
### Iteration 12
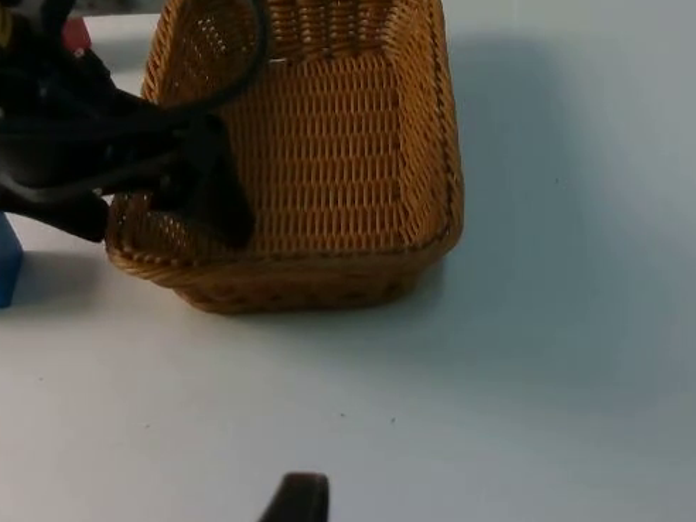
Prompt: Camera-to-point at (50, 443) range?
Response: 46.8 cm

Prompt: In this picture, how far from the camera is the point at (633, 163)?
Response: 58.4 cm

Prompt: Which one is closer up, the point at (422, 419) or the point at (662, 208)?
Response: The point at (422, 419)


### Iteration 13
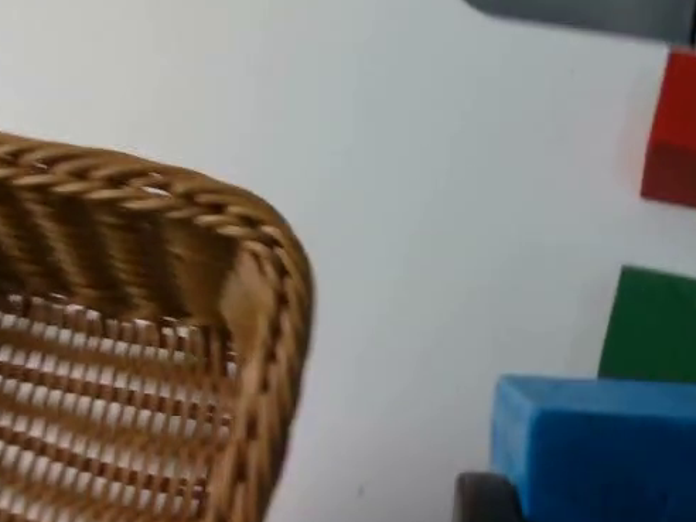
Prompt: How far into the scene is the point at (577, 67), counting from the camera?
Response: 47.1 cm

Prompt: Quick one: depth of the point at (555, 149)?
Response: 45.3 cm

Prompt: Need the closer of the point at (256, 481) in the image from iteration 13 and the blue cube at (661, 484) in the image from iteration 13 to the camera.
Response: The blue cube at (661, 484) in the image from iteration 13

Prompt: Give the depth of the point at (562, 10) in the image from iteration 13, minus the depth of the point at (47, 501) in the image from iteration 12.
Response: 14.4 cm


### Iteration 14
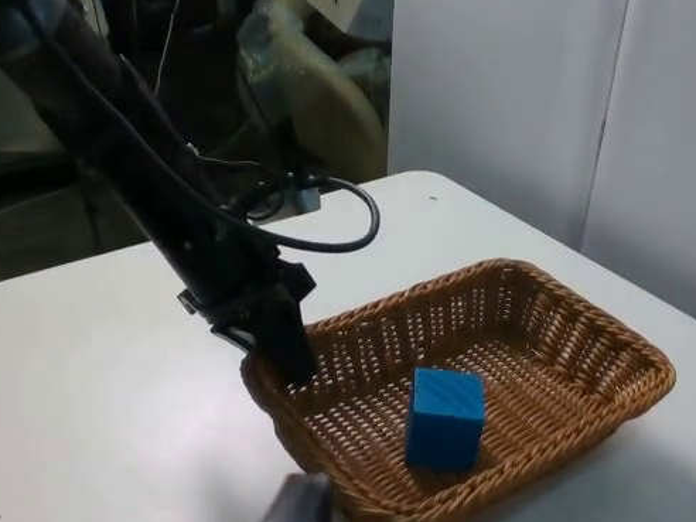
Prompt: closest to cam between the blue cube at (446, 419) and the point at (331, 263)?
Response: The blue cube at (446, 419)

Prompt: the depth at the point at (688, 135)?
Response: 89.6 cm

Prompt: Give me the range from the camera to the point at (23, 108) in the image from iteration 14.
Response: 265.0 cm


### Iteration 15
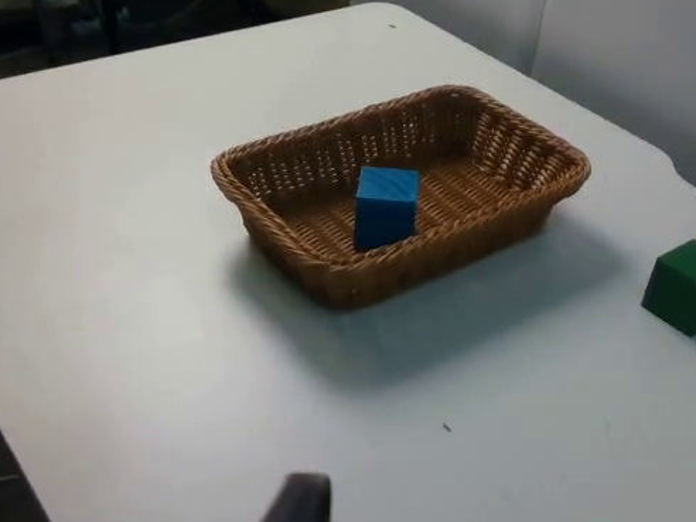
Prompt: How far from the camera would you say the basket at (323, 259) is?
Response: 63.2 cm

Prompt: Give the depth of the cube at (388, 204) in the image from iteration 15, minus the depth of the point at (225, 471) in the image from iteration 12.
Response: 25.7 cm


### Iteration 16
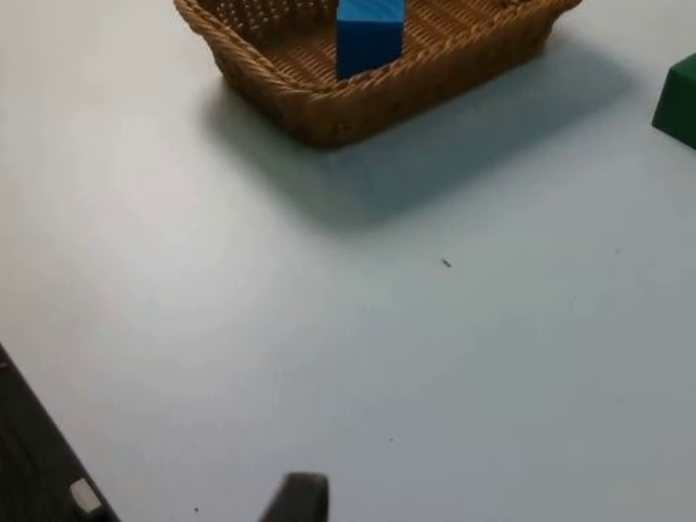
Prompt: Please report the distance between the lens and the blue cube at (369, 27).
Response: 64.5 cm

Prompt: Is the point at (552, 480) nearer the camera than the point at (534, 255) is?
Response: Yes

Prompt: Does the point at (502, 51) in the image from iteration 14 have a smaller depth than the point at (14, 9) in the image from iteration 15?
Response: Yes

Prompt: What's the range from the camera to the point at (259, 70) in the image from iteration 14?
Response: 221.4 cm

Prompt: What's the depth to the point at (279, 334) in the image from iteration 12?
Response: 50.7 cm

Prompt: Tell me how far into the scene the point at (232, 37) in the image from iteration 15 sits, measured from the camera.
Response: 110.2 cm

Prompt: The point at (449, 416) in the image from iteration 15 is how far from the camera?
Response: 60.2 cm

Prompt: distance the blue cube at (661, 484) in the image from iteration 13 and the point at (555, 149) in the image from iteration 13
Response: 36.9 cm

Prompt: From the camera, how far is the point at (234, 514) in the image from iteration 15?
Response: 52.6 cm

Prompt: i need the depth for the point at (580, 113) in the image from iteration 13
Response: 45.9 cm

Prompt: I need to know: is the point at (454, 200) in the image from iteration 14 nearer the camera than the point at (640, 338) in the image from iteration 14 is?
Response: No

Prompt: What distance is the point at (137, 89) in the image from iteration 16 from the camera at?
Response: 69.1 cm

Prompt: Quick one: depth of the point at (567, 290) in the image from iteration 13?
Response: 41.8 cm

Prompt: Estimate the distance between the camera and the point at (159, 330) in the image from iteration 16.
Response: 51.3 cm

